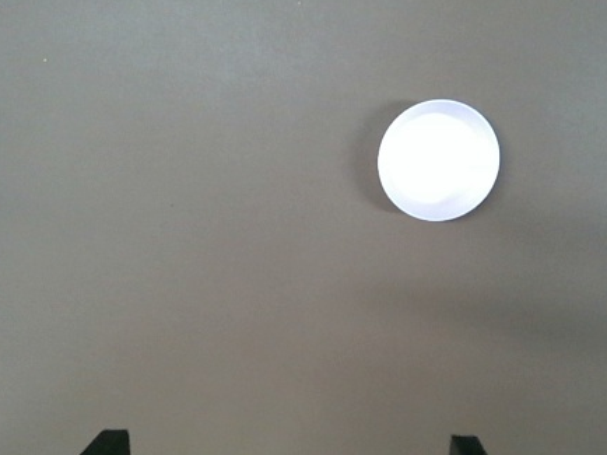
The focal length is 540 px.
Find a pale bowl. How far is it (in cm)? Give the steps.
Pixel: (438, 161)
Opposite edges: (378, 161), (500, 161)
Span in pixels = 500 − 378 = 122 px
Actual span ≈ 12.3 cm
Distance from the camera = focal length × actual span / span in pixels = 540 × 12.3 / 122 = 54.4 cm
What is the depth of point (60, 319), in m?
0.677
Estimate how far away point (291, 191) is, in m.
0.608
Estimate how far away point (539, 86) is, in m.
0.556
